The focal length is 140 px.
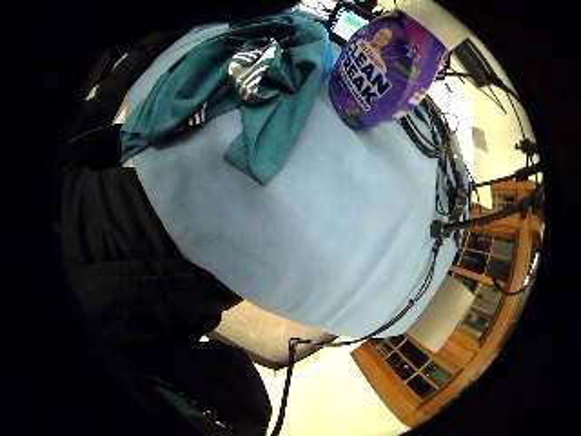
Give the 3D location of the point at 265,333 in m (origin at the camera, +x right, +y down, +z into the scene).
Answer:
(-0.313, 1.337, 1.133)

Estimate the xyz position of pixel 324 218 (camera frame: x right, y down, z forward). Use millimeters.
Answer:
(29, 9, 133)

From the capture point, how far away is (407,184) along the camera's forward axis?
0.498 feet

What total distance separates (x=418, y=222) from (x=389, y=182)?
0.091m

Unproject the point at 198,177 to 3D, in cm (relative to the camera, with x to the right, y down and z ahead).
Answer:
(-8.8, -3.0, 10.7)

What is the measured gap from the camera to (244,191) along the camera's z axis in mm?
117

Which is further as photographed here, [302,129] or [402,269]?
[402,269]

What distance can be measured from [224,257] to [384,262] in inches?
7.52

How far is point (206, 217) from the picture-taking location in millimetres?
111

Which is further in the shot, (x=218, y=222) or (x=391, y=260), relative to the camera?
(x=391, y=260)

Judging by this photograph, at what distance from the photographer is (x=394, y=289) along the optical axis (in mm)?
168

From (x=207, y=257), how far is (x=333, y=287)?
5.50 inches

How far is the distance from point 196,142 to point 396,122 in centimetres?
25.1

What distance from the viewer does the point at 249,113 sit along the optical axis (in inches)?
4.12

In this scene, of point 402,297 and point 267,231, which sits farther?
point 402,297

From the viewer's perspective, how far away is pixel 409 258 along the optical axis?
6.52 inches

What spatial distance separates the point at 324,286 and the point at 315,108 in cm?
19.6

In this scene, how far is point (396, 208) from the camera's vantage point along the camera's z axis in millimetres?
151

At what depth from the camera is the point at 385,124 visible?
14.1cm

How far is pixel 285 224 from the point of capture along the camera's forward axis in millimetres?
127
